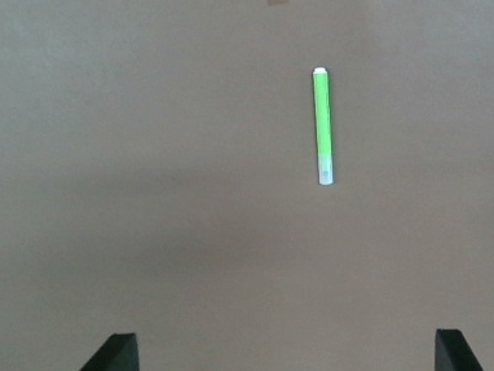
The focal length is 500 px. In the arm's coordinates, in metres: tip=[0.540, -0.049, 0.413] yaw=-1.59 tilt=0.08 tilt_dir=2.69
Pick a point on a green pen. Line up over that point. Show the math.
Green pen: at (321, 74)
Where the gripper would land: (323, 147)
Offset right in the image: about -0.002 m
Offset up in the image: about 0.083 m
Image right, in the arm's axes = (cos(yaw), sin(yaw)) = (cos(-1.59), sin(-1.59)) = (-0.019, -1.000)
Image up, in the arm's axes = (-sin(yaw), cos(yaw)) = (1.000, -0.019)
Move = offset right * image right + offset up * image up = -0.002 * (-0.019, -1.000) + 0.083 * (1.000, -0.019) = (0.083, 0.000) m
Goal = tip + move = (0.540, -0.049) + (0.083, 0.000) = (0.623, -0.049) m
Distance to move = sqrt(0.083^2 + 0.000^2) = 0.083 m
Already lined up (within 0.02 m)? 0.083 >= 0.02, so no
